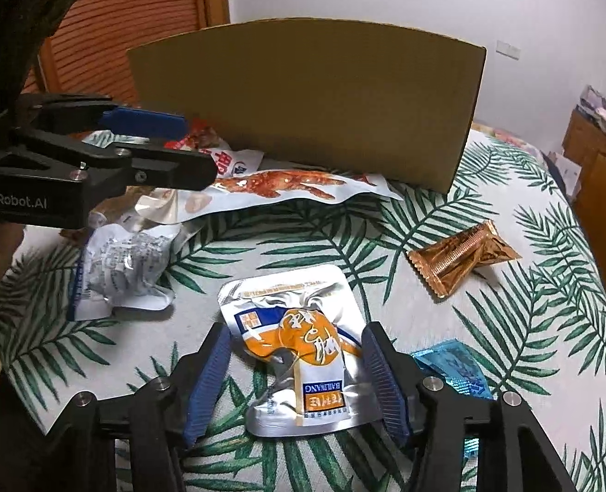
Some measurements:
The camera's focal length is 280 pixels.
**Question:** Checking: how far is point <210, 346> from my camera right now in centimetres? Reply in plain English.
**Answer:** Point <210, 346> sits 9.2 centimetres from the camera.

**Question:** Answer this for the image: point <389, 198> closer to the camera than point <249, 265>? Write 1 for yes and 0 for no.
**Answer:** 0

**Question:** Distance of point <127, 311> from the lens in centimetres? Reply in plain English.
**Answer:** Looking through the camera, point <127, 311> is about 13.5 centimetres away.

